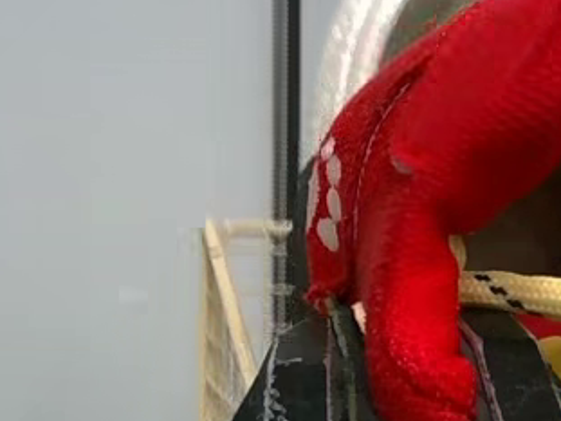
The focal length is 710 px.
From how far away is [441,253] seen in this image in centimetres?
6.8

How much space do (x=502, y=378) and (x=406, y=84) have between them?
0.116ft

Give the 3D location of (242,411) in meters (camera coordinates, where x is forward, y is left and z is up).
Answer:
(0.065, 0.003, -0.019)

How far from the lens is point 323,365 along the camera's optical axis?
7.0cm

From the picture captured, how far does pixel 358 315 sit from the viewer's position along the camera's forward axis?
79mm

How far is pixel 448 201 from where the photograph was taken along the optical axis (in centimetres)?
6.9

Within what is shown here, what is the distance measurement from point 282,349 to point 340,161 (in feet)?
0.098

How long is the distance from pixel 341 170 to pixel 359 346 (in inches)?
1.06

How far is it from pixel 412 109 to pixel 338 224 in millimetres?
21

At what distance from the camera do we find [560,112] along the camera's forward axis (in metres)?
0.068

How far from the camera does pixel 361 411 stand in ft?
0.211

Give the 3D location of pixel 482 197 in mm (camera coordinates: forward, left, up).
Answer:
(70, -20, 1)

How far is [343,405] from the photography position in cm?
6.6

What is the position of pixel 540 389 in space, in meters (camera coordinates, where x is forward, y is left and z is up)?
(0.065, -0.025, -0.017)

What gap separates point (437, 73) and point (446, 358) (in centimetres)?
3.0

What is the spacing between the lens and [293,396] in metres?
0.066

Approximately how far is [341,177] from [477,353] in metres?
0.032

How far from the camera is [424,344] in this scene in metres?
0.063
